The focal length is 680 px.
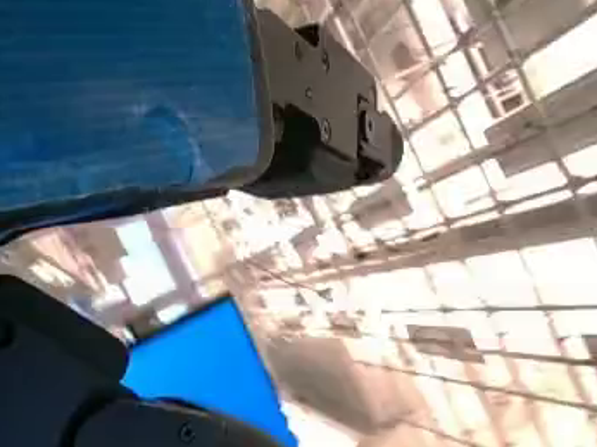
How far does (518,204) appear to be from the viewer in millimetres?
3791

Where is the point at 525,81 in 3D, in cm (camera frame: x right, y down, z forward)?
(108.9, -67.4, 337.5)

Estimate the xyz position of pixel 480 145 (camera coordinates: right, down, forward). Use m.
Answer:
(1.014, -0.426, 3.887)

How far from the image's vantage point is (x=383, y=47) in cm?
439.2

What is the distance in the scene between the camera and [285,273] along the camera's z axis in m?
5.740

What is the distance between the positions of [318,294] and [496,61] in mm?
2821

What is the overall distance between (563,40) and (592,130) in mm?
414

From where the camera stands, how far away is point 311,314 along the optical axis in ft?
18.945

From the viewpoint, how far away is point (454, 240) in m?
4.536

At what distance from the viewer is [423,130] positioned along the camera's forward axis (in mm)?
4364

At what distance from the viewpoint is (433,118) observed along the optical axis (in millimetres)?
4212

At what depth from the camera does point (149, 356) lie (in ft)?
4.651

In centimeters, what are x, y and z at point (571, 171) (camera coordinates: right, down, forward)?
(130.6, -24.1, 332.5)

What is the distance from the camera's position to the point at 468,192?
419.5 cm
